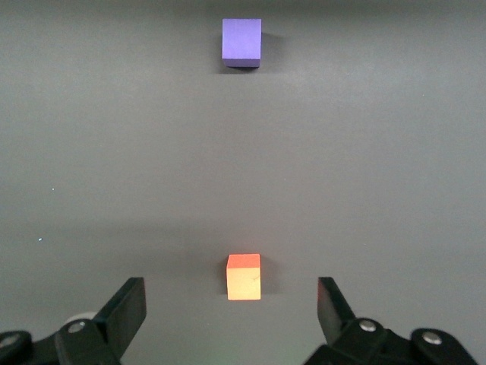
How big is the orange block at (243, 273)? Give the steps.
Physical size ≈ 8.4 cm
Edge pixels: (243, 254), (244, 299)
Apparent size = √((244 − 243)² + (299 − 254)²) = 45 px
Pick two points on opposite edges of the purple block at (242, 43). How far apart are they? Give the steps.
Physical size ≈ 6.1 cm
Edge pixels: (222, 43), (260, 43)
Apparent size = 260 − 222 = 38 px
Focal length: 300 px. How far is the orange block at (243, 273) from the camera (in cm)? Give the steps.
Distance from the camera = focal length × physical size ÷ apparent size = 300 × 8.4 ÷ 45 = 56.0 cm
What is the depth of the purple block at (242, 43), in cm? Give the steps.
Distance from the camera = focal length × physical size ÷ apparent size = 300 × 6.1 ÷ 38 = 48.2 cm
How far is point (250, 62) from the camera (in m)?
0.491
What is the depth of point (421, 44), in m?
0.507
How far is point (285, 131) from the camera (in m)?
0.540
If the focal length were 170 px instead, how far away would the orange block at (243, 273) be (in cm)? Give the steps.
Distance from the camera = focal length × physical size ÷ apparent size = 170 × 8.4 ÷ 45 = 31.7 cm
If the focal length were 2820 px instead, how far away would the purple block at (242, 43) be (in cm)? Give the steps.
Distance from the camera = focal length × physical size ÷ apparent size = 2820 × 6.1 ÷ 38 = 452.7 cm
